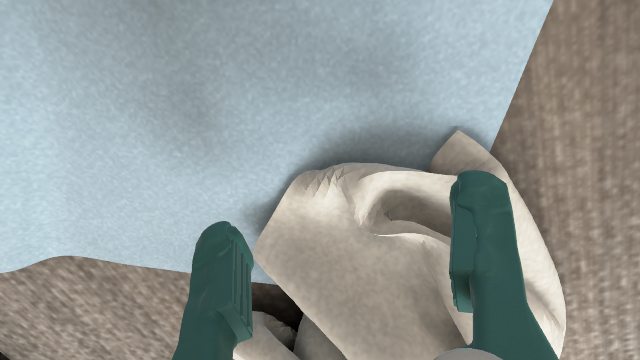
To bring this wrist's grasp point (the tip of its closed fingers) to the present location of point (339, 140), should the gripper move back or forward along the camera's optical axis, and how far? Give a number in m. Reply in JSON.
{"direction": "forward", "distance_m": 0.028}

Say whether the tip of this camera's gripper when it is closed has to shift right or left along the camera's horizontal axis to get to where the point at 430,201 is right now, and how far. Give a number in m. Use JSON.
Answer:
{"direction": "right", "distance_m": 0.040}

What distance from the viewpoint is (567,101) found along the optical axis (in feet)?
0.451

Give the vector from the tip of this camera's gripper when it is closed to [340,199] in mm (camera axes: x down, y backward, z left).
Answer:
(-6, -33, -1)

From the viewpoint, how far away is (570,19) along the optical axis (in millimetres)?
124

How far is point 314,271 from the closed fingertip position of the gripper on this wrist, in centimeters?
4.3

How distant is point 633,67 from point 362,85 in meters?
0.104

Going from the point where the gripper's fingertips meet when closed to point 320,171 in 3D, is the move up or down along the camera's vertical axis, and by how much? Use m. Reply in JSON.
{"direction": "up", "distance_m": 0.019}

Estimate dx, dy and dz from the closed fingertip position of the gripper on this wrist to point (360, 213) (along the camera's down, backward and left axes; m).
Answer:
(-0.001, -0.018, -0.008)

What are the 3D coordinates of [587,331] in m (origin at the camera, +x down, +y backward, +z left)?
(0.090, -0.201, -0.159)

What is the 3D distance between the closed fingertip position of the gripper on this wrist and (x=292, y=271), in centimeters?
4.6

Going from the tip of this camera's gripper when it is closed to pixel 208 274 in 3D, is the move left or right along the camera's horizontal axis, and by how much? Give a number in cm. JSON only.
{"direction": "left", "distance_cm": 4.3}

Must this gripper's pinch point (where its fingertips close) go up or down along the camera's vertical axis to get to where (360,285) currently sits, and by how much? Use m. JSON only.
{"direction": "down", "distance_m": 0.034}

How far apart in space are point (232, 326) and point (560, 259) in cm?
17.1

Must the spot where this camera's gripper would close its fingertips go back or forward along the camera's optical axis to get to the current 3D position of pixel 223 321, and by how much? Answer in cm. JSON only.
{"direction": "back", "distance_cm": 3.0}

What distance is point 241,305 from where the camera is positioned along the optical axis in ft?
0.322

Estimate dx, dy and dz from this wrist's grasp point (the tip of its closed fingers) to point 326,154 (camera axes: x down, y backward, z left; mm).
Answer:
(-26, -32, 5)

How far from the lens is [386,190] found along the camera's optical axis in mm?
145

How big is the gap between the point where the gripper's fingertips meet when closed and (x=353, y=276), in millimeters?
47

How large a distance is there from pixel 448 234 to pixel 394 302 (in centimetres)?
4.0
